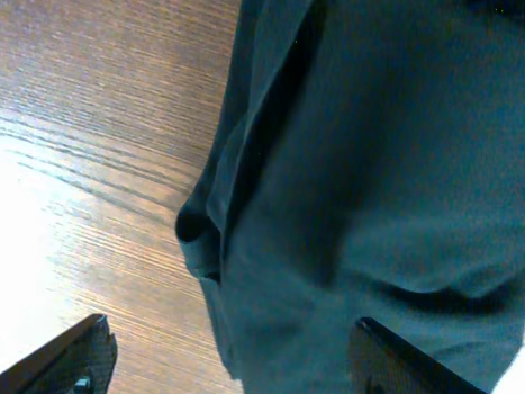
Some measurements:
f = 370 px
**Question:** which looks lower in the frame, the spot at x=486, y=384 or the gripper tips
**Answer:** the spot at x=486, y=384

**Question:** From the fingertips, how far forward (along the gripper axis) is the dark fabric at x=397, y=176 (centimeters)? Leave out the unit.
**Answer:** 6.7

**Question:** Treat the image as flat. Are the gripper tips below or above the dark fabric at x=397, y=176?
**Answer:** below

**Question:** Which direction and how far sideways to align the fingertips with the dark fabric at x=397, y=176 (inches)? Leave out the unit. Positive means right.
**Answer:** 2.7

